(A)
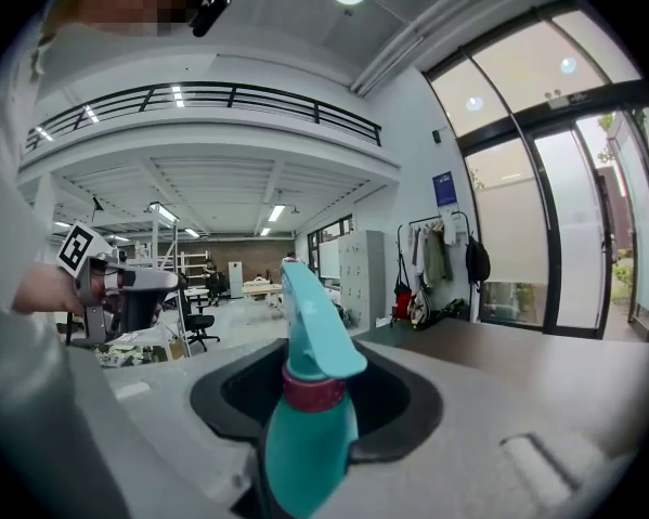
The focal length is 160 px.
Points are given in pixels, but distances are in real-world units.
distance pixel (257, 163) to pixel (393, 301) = 3.17 metres
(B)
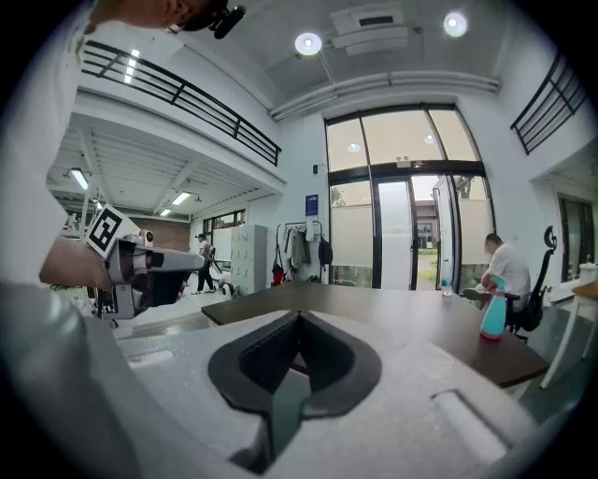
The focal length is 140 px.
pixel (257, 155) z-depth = 2.34 metres
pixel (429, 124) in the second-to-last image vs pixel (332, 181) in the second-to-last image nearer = pixel (429, 124) in the second-to-last image
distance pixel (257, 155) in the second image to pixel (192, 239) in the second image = 5.17 metres
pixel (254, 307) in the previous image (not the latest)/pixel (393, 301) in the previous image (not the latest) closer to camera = pixel (393, 301) in the previous image (not the latest)
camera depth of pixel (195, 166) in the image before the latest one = 1.88 metres
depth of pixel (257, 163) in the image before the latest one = 2.18 metres
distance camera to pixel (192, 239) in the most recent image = 5.32 metres
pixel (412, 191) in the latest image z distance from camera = 2.19 metres
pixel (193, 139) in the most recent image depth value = 1.39 metres
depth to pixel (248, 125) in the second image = 2.39 metres
